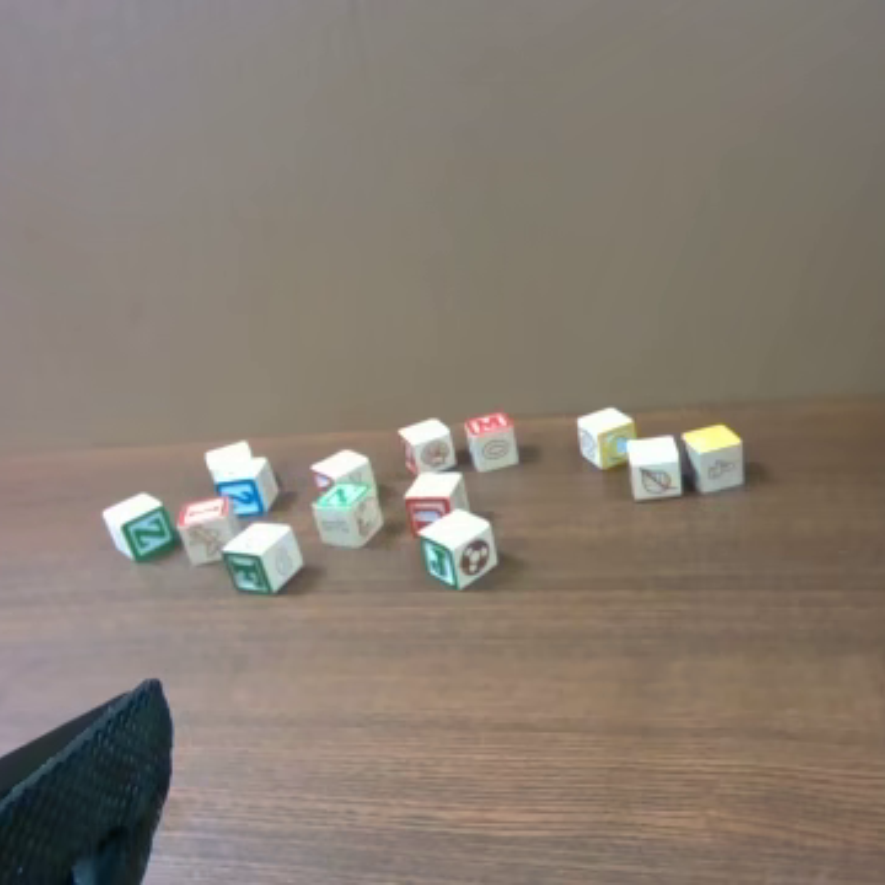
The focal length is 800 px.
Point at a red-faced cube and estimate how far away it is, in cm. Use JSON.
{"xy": [433, 495], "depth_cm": 48.9}
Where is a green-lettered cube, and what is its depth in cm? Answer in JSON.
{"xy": [138, 524], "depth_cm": 52.1}
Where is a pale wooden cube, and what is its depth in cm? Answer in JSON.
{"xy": [456, 539], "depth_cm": 44.2}
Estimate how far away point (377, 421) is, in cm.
67.8
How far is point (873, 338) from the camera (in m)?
0.592
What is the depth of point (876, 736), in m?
0.317
